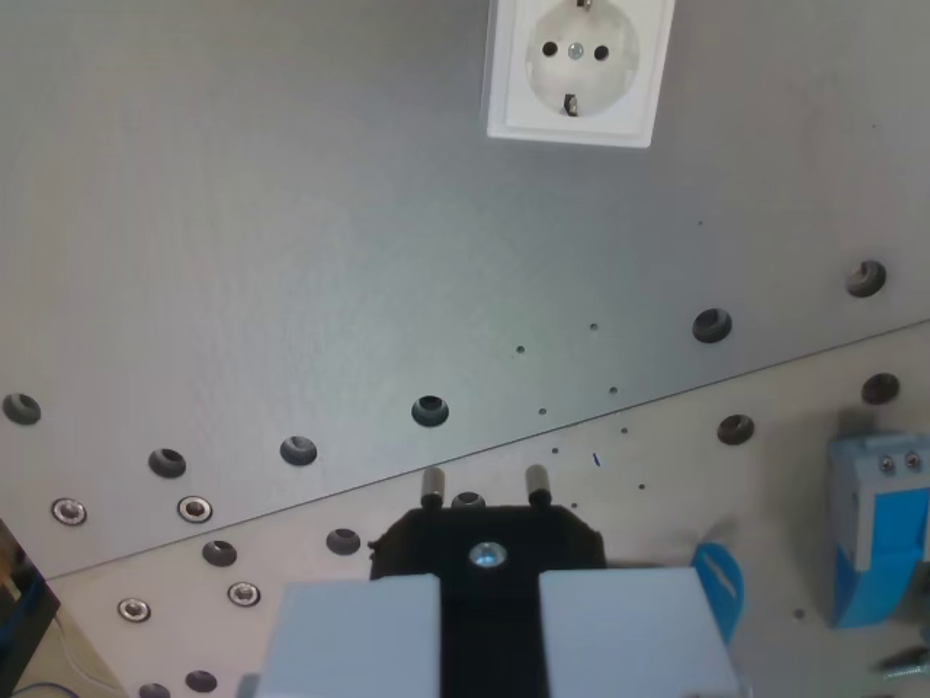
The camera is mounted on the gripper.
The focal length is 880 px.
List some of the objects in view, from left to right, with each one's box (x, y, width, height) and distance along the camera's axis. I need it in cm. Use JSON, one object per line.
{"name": "metal screw", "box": [52, 499, 35, 27], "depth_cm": 46.1}
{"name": "metal screw", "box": [118, 598, 33, 24], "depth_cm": 49.3}
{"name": "metal screw", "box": [177, 496, 35, 28], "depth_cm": 46.1}
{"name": "metal screw", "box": [228, 582, 32, 26], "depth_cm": 48.7}
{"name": "white power socket", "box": [482, 0, 192, 147], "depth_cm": 32.7}
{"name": "blue plastic loop", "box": [690, 542, 54, 102], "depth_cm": 45.7}
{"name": "blue and grey terminal block", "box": [828, 433, 102, 195], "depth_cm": 40.9}

